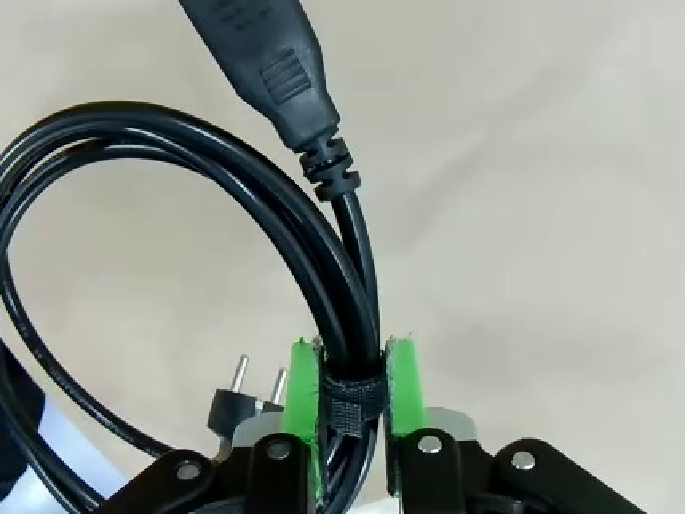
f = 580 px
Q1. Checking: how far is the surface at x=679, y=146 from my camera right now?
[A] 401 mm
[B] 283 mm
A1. B

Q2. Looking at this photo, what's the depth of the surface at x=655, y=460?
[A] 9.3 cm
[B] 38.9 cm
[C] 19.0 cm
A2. B

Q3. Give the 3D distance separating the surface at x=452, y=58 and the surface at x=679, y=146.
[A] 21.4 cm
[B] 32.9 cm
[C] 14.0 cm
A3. C

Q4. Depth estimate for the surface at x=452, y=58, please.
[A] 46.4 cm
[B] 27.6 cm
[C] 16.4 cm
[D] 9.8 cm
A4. B

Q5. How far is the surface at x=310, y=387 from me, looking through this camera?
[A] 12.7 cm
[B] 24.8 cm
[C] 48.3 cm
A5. A

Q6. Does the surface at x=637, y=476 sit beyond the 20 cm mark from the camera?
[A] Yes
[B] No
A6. A

